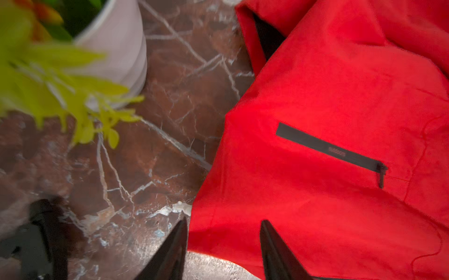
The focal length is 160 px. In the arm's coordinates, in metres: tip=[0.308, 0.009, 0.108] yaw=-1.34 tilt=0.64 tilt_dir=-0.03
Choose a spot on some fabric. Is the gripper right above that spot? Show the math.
Fabric: at (353, 82)
Going straight down, the gripper lands at: (206, 196)
Gap right in the image ≈ 0.147 m
Gap up in the image ≈ 0.117 m
Image right, in the arm's axes = (cos(yaw), sin(yaw)) = (cos(-1.34), sin(-1.34)) = (0.229, -0.973)
Image up, in the arm's axes = (-sin(yaw), cos(yaw)) = (0.973, 0.229)
Move = gap right * image right + gap up * image up = 0.147 * (0.229, -0.973) + 0.117 * (0.973, 0.229) = (0.148, -0.116) m
Goal = tip + move = (0.308, 0.009) + (0.148, -0.116) = (0.456, -0.107) m
Length of the move = sqrt(0.148^2 + (-0.116)^2) = 0.188 m
Lined up (within 0.02 m)? 0.188 >= 0.02, so no
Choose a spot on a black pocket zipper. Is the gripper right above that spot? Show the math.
Black pocket zipper: at (286, 131)
Going straight down, the gripper lands at: (206, 196)
Gap right in the image ≈ 0.089 m
Gap up in the image ≈ 0.073 m
Image right, in the arm's axes = (cos(yaw), sin(yaw)) = (cos(-1.34), sin(-1.34)) = (0.229, -0.973)
Image up, in the arm's axes = (-sin(yaw), cos(yaw)) = (0.973, 0.229)
Move = gap right * image right + gap up * image up = 0.089 * (0.229, -0.973) + 0.073 * (0.973, 0.229) = (0.091, -0.070) m
Goal = tip + move = (0.308, 0.009) + (0.091, -0.070) = (0.399, -0.061) m
Length of the move = sqrt(0.091^2 + (-0.070)^2) = 0.115 m
Lined up (within 0.02 m)? 0.115 >= 0.02, so no
